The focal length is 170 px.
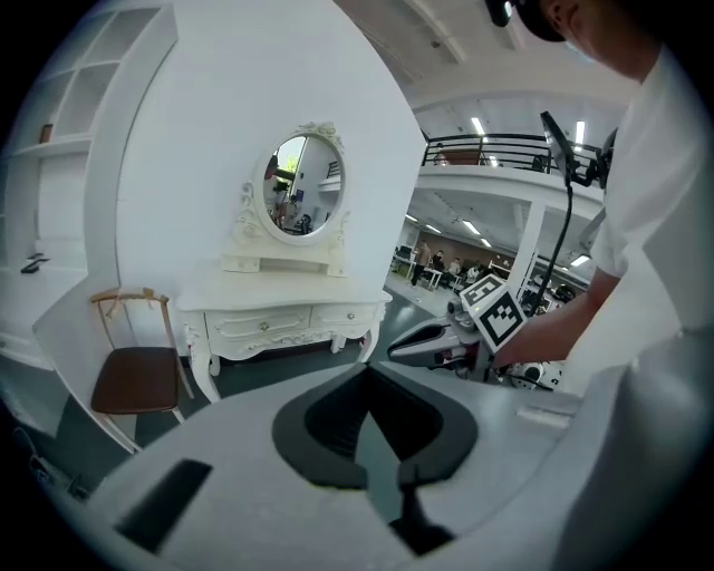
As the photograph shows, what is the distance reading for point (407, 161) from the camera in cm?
118.8

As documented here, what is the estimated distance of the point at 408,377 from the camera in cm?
8.5

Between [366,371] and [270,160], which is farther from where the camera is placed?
[270,160]

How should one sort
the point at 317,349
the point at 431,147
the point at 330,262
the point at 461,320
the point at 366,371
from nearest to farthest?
the point at 366,371, the point at 461,320, the point at 330,262, the point at 317,349, the point at 431,147

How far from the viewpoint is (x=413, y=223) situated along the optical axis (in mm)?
5879

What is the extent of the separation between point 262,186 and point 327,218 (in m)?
0.442

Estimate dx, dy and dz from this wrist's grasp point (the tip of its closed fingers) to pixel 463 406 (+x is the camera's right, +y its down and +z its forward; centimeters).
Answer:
(3.6, -0.1, -5.4)

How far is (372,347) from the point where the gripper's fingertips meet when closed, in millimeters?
1049

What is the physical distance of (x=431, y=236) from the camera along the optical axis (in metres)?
6.562

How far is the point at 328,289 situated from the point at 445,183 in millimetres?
3322

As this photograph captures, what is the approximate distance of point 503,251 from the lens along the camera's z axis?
5.186 metres

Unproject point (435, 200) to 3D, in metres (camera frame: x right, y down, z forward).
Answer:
(1.882, -2.128, 3.769)

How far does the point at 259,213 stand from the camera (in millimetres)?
749

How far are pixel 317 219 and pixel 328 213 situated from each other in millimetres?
84

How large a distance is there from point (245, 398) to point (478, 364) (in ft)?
0.828

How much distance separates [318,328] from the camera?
0.775 m

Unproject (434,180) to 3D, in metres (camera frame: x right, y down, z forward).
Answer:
(1.502, -2.133, 2.944)

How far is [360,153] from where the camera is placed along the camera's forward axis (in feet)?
3.065

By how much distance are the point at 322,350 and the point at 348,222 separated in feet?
3.684

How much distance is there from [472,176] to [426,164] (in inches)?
47.84

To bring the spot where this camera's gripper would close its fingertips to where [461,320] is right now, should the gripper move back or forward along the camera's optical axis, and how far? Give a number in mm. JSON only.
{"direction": "forward", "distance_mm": 104}

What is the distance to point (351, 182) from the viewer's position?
978mm

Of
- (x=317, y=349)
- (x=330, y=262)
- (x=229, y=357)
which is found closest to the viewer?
(x=229, y=357)

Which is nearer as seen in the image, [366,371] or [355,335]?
[366,371]

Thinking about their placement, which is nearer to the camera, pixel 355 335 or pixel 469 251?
pixel 355 335

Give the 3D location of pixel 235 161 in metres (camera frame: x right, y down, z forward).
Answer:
(-0.618, -0.613, 0.607)

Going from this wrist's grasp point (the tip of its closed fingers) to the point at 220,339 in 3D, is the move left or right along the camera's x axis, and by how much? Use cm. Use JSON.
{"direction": "left", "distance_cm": 51.3}
